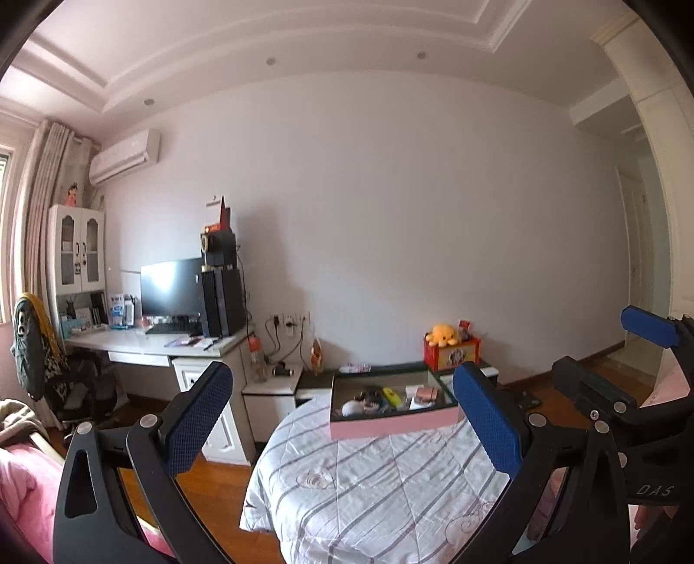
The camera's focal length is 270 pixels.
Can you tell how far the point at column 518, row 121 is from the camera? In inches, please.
62.0 in
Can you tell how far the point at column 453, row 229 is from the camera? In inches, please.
64.2 in
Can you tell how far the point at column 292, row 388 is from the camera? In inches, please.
52.5 in
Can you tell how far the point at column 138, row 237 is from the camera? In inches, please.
64.6 in
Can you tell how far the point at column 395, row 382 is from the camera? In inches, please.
28.2 in
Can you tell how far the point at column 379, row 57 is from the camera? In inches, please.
54.5 in
